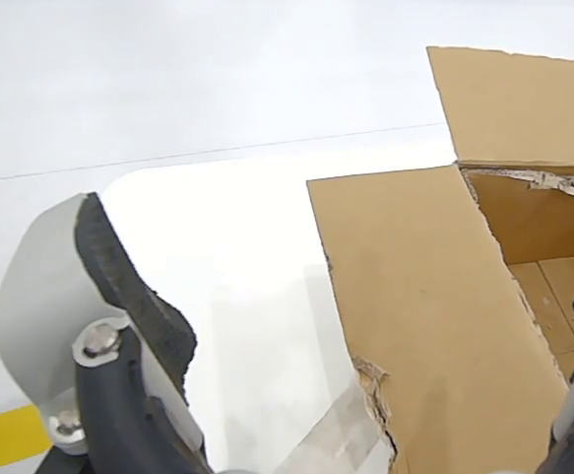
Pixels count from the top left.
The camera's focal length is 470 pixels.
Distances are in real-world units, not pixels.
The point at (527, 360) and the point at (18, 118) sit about 5.0 ft from each other.
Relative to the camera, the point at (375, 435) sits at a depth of 1.2 ft.
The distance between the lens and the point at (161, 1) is 6.1 ft.
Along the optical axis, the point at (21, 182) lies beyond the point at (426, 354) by 3.4 ft.
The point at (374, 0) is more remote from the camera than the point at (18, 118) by 2.3 ft.
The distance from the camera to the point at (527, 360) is 0.9 ft.
